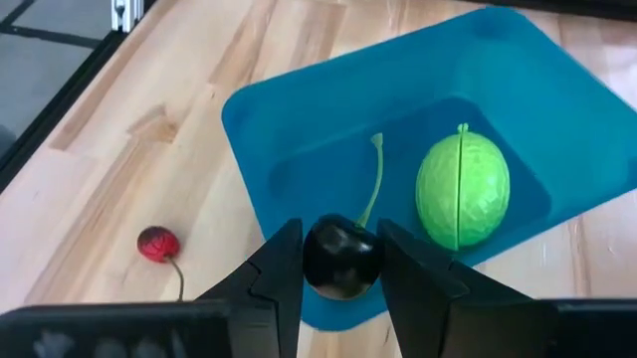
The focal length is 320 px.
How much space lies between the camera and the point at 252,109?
0.577ft

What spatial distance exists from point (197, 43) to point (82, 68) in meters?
0.099

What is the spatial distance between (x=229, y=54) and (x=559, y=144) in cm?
25.0

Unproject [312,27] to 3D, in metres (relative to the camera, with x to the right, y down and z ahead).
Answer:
(-0.004, -0.134, 0.287)

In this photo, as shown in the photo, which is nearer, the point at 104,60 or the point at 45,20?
the point at 104,60

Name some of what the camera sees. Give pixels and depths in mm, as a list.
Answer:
- green fruit (463,192): 162 mm
- red cherry (157,244): 184 mm
- dark cherry (340,258): 92 mm

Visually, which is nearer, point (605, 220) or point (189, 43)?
point (605, 220)

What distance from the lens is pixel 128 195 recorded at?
0.706 feet

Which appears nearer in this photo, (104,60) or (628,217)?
(628,217)

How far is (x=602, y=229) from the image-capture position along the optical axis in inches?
7.54

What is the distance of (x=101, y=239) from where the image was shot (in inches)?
7.92

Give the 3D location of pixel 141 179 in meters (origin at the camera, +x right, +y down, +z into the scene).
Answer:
(-0.119, 0.002, 0.220)

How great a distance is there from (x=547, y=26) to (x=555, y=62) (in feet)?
0.451

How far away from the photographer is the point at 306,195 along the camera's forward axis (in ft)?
0.690

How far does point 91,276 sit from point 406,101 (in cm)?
23.1

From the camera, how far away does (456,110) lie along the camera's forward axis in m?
0.236

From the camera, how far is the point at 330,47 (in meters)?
0.275

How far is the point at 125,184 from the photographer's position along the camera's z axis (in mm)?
219
